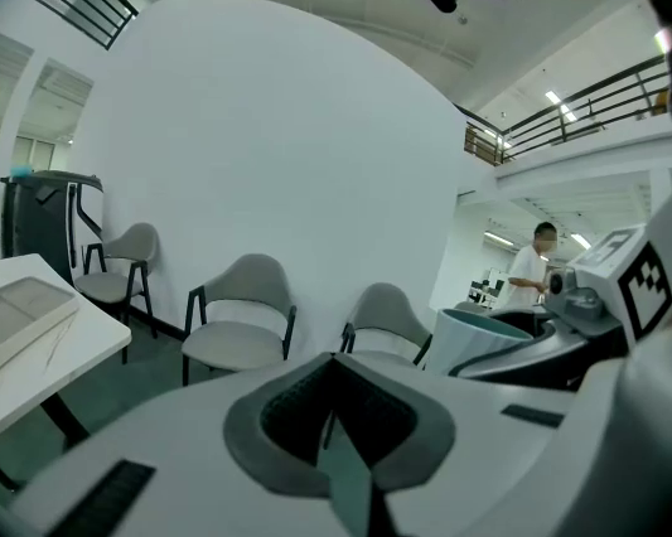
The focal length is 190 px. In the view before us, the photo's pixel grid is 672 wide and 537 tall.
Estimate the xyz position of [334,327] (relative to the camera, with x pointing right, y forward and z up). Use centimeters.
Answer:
(-0.7, 111.7, -35.3)

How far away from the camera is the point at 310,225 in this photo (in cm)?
101.4

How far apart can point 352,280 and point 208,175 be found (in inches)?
42.34

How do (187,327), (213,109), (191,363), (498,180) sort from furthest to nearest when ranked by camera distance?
(498,180), (191,363), (213,109), (187,327)

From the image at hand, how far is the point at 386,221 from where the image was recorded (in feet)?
3.36

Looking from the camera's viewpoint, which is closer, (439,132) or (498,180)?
(439,132)

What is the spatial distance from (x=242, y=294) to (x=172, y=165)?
3.274ft

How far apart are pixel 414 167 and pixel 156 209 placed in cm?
167.8

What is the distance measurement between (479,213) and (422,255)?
12.555 feet

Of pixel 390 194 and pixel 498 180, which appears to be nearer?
pixel 390 194

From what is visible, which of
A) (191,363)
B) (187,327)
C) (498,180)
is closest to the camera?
(187,327)

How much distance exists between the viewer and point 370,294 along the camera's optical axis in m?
1.02

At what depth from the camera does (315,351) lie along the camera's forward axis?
1.14 metres

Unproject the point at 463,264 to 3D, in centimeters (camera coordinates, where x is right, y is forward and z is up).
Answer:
(277.5, 372.6, 7.5)

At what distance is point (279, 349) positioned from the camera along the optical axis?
819 millimetres

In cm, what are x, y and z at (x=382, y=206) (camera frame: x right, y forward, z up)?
(26.1, 101.0, 34.6)

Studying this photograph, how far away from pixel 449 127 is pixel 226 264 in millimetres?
1641

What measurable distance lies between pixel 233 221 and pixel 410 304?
114.1 centimetres

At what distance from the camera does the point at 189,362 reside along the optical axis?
1027 millimetres

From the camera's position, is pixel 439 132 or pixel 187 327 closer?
pixel 187 327

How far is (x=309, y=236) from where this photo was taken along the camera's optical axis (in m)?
1.02

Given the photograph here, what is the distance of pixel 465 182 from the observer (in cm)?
251.4

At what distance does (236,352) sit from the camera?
27.80 inches
